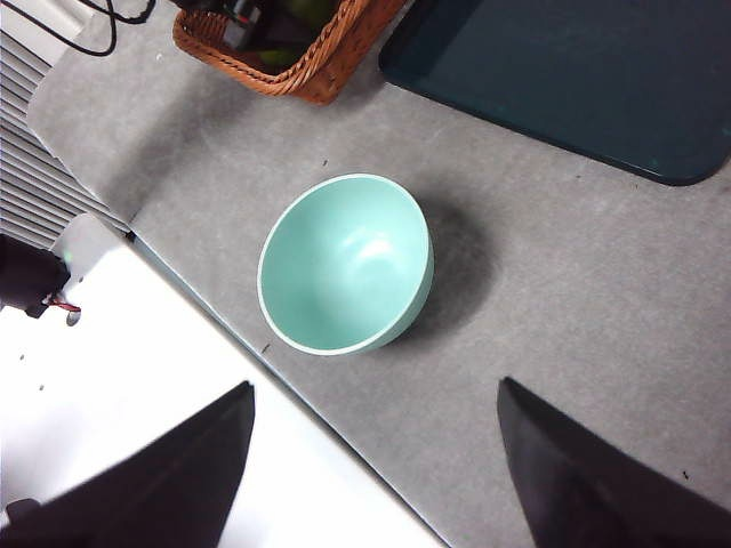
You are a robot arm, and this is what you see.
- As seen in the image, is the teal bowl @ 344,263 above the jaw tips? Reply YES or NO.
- YES
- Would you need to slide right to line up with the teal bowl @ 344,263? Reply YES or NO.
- NO
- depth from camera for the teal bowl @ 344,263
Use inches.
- 14.9 inches
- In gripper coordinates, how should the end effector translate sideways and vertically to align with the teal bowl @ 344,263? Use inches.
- 0.9 inches left, 2.3 inches down
